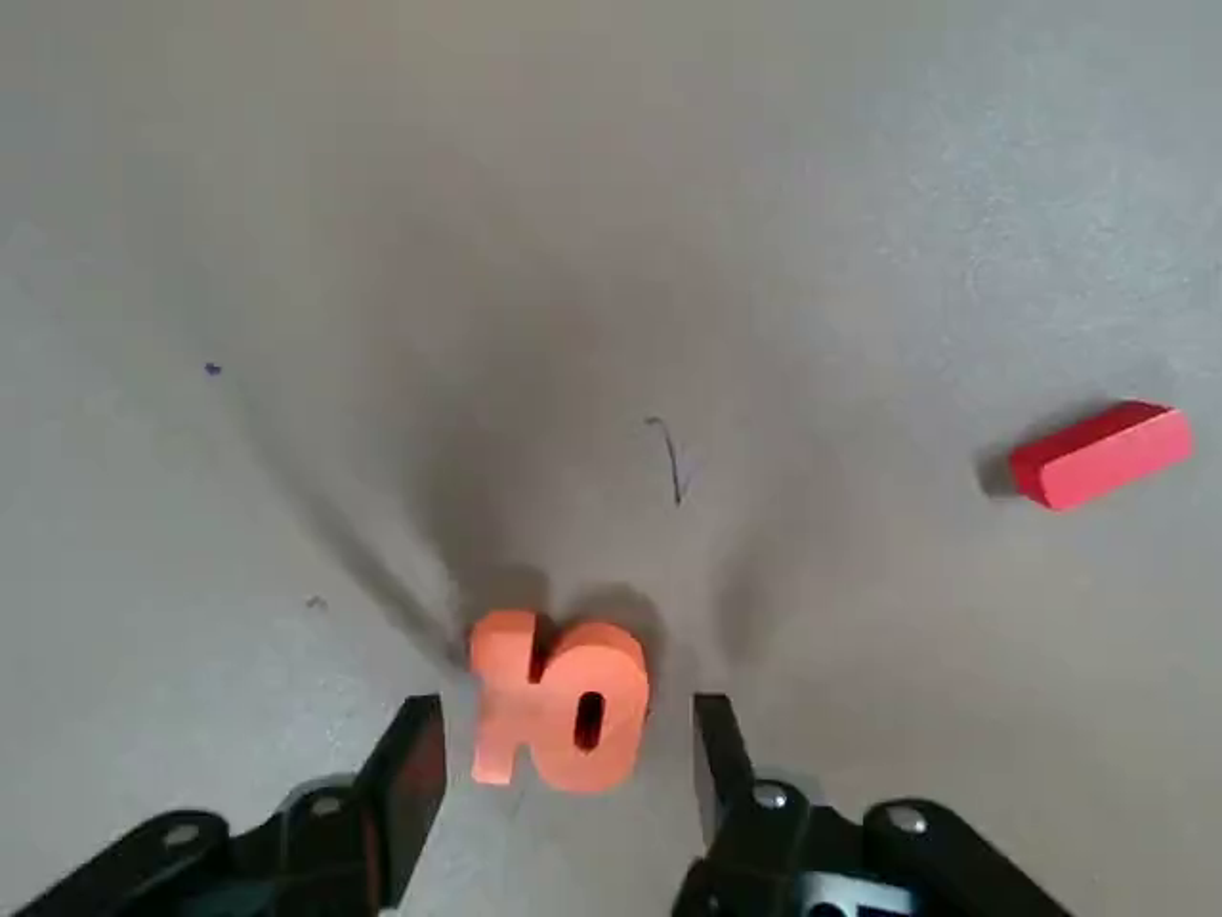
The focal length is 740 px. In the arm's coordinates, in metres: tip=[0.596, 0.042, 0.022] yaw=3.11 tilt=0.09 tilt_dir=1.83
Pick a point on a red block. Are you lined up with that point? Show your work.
Red block: at (1066, 469)
Where the gripper would land: (573, 708)
Gap right in the image ≈ 0.104 m
Gap up in the image ≈ 0.051 m
Image right, in the arm's axes = (cos(yaw), sin(yaw)) = (cos(3.11), sin(3.11)) = (-1.000, 0.032)
Image up, in the arm's axes = (-sin(yaw), cos(yaw)) = (-0.032, -1.000)
Move = gap right × image right + gap up × image up = 0.104 × (-1.000, 0.032) + 0.051 × (-0.032, -1.000) = (-0.106, -0.048) m
New position = tip + move = (0.596, 0.042) + (-0.106, -0.048) = (0.490, -0.006) m
Distance to move = √((-0.106)² + (-0.048)²) = 0.116 m
Lined up (within 0.02 m)? 0.116 ≥ 0.02, so no
